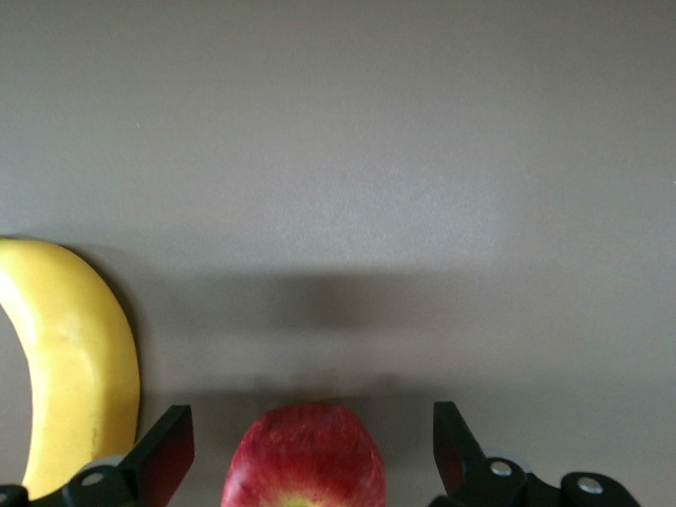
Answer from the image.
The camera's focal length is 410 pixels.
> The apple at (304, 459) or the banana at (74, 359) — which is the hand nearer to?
The apple.
